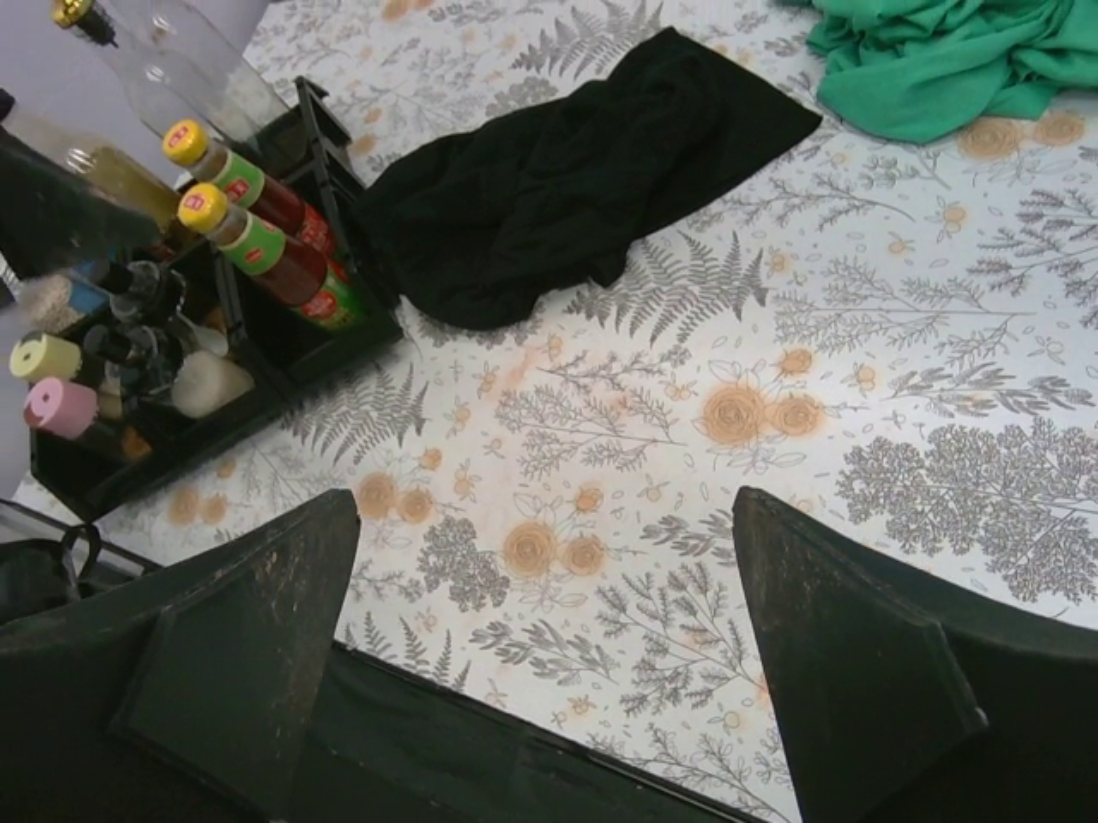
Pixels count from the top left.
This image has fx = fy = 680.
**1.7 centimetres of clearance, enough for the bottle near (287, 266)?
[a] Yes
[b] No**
[b] No

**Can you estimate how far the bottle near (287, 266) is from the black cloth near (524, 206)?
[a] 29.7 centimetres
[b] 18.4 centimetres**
[b] 18.4 centimetres

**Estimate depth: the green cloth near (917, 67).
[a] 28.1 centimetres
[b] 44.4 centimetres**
[b] 44.4 centimetres

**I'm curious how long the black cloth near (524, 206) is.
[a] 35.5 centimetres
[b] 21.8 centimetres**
[a] 35.5 centimetres

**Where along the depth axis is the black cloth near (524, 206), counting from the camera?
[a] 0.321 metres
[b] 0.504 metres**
[b] 0.504 metres

